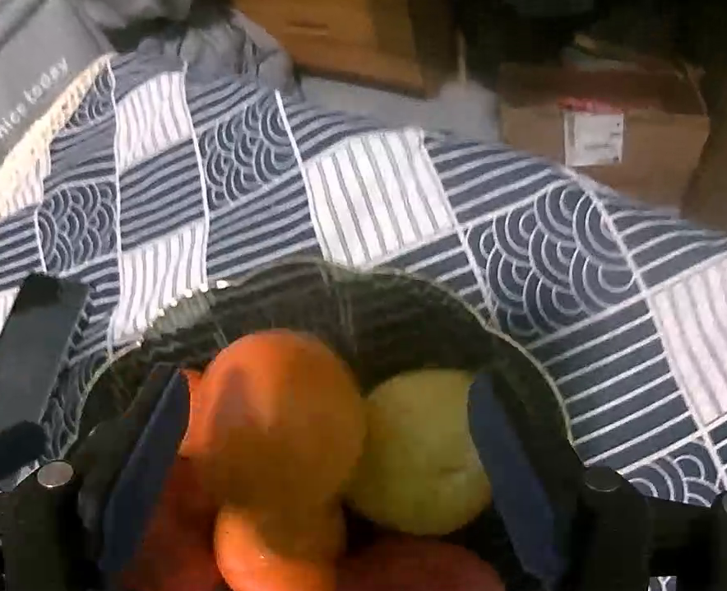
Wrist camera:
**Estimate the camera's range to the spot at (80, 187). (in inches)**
13.6 in

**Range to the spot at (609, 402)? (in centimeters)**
21.2 cm

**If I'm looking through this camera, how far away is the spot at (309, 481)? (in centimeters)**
15.5 cm

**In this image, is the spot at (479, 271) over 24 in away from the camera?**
no

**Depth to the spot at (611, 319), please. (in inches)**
8.6 in

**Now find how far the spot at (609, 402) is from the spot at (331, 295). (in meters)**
0.152 m

